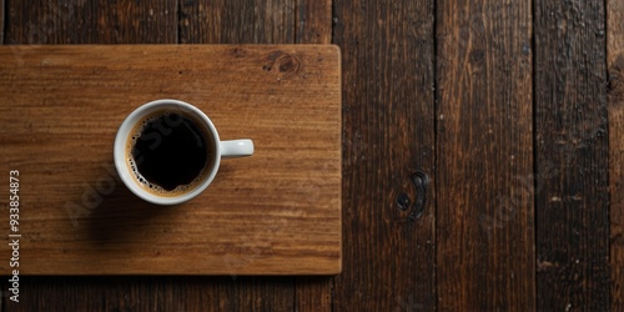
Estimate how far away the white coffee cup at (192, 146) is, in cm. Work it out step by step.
Edges: (113, 152), (254, 152)
Physical size ≈ 12.9 cm
Size in the image = 254 − 113 = 141 px
Focal length ≈ 650 px
Distance from the camera = focal length × physical size ÷ size in the image = 650 × 12.9 ÷ 141 = 59.5 cm
